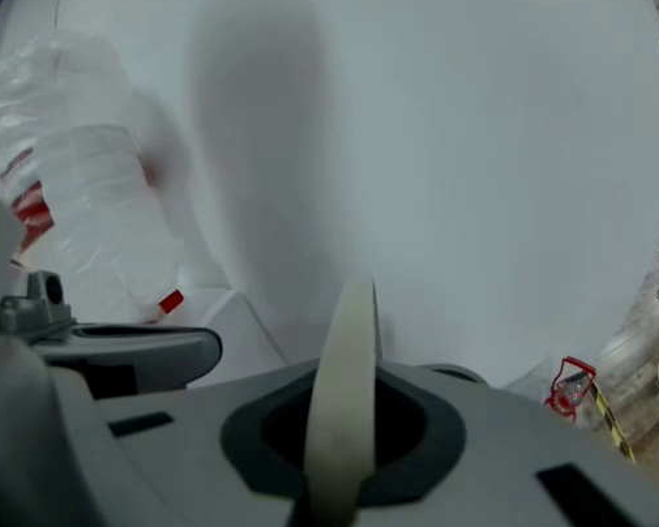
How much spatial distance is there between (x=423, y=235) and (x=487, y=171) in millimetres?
126

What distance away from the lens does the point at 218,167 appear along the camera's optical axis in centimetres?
25.1

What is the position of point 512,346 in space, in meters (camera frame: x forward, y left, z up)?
(0.354, -0.452, -0.211)

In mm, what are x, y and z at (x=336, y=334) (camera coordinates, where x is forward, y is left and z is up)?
(95, -3, -35)

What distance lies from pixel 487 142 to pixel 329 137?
8.00 inches

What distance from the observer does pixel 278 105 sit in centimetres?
20.2

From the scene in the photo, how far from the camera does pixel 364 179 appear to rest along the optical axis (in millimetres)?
235

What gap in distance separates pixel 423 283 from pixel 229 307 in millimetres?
337

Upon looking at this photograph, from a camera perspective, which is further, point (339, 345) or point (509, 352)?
point (509, 352)

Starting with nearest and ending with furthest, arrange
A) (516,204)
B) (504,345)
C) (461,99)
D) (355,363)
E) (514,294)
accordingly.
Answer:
(355,363), (461,99), (516,204), (514,294), (504,345)

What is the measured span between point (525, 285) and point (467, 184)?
0.798ft

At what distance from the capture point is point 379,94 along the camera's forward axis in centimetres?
18.1

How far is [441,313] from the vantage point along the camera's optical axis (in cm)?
32.6

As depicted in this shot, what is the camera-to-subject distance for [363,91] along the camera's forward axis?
0.600 ft

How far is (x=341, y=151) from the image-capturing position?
222 mm

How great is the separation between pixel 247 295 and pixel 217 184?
0.668ft

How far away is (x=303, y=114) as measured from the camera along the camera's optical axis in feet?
0.672

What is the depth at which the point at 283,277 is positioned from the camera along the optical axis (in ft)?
1.084

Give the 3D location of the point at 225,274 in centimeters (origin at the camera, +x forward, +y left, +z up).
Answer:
(34.5, 19.3, -2.1)

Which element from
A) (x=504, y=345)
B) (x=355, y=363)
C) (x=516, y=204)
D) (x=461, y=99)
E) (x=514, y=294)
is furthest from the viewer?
(x=504, y=345)

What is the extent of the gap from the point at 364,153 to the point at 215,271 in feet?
1.053

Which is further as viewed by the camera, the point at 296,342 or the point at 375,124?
the point at 296,342

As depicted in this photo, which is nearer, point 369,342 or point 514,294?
point 369,342
